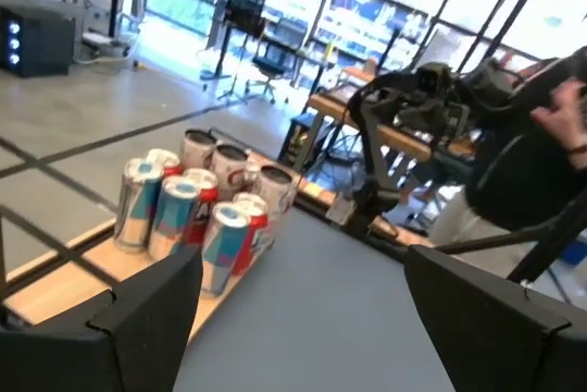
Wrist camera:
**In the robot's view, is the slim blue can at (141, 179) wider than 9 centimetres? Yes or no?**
no

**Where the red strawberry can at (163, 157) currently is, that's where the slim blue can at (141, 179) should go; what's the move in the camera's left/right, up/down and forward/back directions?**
1.1 centimetres right, then 3.6 centimetres up, then 6.0 centimetres forward

